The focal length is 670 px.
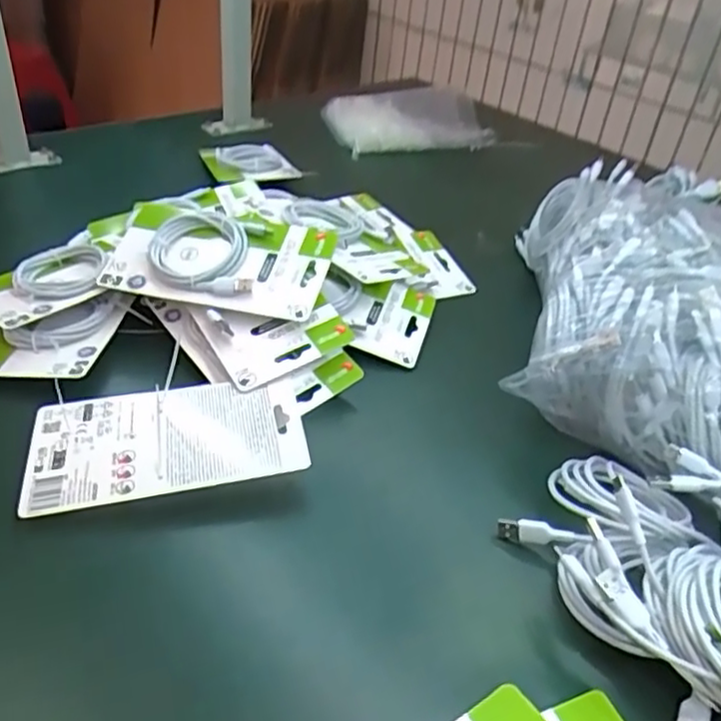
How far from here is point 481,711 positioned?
0.338m

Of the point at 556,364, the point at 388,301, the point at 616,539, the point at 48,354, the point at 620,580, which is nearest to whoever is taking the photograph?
the point at 620,580

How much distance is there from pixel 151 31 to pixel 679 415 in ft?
4.835

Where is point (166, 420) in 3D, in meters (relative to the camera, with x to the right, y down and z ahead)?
(-0.138, 0.043, 0.479)

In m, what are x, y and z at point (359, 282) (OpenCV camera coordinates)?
(-0.001, -0.068, 0.585)

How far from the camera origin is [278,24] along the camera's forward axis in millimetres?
1350

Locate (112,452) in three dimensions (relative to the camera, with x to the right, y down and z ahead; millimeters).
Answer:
(-168, 62, 455)

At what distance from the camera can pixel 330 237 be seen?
0.549m

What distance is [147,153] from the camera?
34.98 inches

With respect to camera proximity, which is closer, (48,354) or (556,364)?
(556,364)

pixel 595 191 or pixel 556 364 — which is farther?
pixel 595 191

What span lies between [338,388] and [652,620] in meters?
0.264

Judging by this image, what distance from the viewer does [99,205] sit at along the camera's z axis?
2.714 feet

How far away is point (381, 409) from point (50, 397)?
0.825 ft

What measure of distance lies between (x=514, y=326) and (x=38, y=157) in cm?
62.6

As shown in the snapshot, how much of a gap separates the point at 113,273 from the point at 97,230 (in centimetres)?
14.9

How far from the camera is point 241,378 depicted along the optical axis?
0.502 m

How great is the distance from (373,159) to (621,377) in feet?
1.652

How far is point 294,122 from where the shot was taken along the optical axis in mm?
947

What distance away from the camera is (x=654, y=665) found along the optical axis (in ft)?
1.214

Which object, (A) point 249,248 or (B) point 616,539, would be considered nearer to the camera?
(B) point 616,539

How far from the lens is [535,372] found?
0.473 m

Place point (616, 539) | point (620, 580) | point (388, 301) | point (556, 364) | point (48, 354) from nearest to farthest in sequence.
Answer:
point (620, 580) → point (616, 539) → point (556, 364) → point (48, 354) → point (388, 301)
